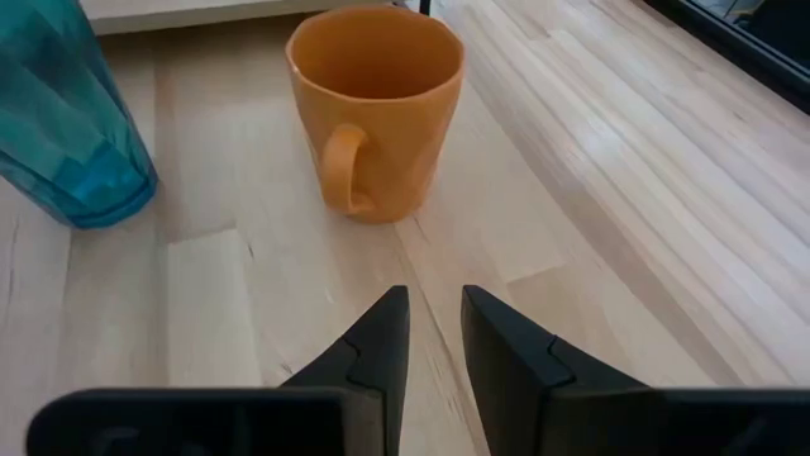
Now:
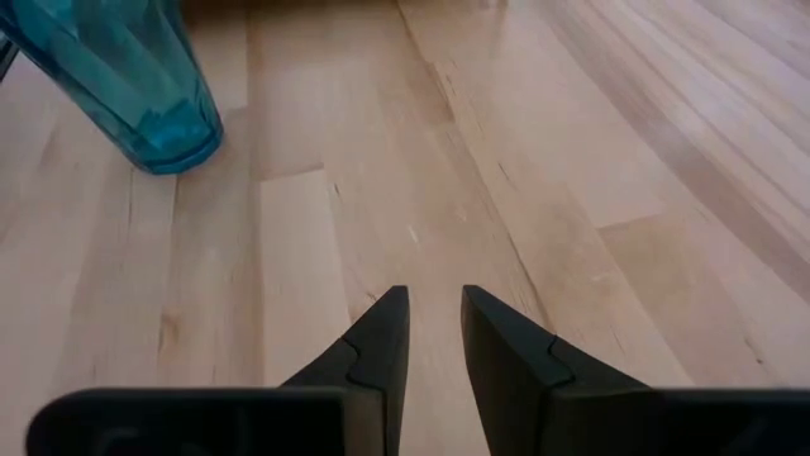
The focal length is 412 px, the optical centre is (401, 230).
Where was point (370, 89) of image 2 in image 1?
[287, 139]
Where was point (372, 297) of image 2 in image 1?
[287, 367]
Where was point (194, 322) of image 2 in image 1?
hidden
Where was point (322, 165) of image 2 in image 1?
[235, 224]
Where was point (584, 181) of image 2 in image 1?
[494, 235]
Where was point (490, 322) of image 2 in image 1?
on the gripper
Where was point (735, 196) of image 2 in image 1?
[626, 245]
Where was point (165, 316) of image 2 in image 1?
hidden
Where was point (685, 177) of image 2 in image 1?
[583, 228]
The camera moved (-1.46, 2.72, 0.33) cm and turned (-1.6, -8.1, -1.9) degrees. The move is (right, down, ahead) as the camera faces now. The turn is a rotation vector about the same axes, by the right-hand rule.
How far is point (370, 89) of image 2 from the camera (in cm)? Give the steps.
Match in image 1: (287, 139)
Lens distortion: small
Corrected for the turn = (287, 139) rotated by (1.6, 8.1, 1.9) degrees = (350, 127)
Parallax in y = 127 - 89 = 38 px
Pixels from centre = 127 - 230 = -103 px
Depth = (focal length × move down - pixels from centre × move ahead) / parallax = (412 × 2.72 - (-103) × 0.33) / 38 = (1120.64 - (-33.99)) / 38 = 1154.63 / 38 = 30.4 cm
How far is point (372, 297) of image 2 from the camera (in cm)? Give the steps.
Match in image 1: (287, 367)
Lens distortion: small
Corrected for the turn = (287, 367) rotated by (1.6, 8.1, 1.9) degrees = (344, 348)
Parallax in y = 348 - 297 = 51 px
Pixels from centre = 348 - 230 = 118 px
Depth = (focal length × move down - pixels from centre × move ahead) / parallax = (412 × 2.72 - 118 × 0.33) / 51 = (1120.64 - 38.94) / 51 = 1081.7 / 51 = 21.2 cm
